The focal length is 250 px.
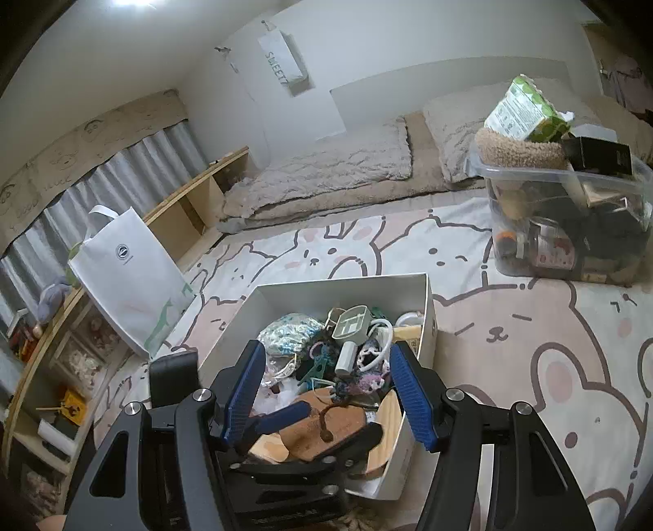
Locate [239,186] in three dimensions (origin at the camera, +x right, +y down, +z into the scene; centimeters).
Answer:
(-44.3, -46.6, 113.2)

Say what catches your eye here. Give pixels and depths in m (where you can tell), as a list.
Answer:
- white tote bag (127, 274): 0.519 m
- clear plastic bin (567, 221)
- white open box (429, 302): 0.281 m

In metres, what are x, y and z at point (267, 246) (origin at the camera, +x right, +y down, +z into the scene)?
(-0.204, -0.114, 0.814)

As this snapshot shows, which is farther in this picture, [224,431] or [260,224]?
[260,224]

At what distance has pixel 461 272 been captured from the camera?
424mm

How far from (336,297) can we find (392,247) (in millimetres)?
236

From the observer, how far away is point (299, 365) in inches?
13.19

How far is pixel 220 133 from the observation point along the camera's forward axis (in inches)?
47.20

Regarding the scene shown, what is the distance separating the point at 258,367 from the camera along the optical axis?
0.350 ft

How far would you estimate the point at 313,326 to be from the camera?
0.363 meters

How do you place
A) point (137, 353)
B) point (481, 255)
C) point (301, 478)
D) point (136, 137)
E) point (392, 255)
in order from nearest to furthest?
point (301, 478), point (481, 255), point (392, 255), point (137, 353), point (136, 137)

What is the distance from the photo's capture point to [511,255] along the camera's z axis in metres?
0.354

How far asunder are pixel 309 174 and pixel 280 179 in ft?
0.383

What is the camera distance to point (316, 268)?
0.623 metres

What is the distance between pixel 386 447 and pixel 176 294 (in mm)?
719

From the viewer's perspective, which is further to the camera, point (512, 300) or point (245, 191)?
point (245, 191)

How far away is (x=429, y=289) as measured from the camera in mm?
300

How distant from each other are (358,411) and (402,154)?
0.767 m
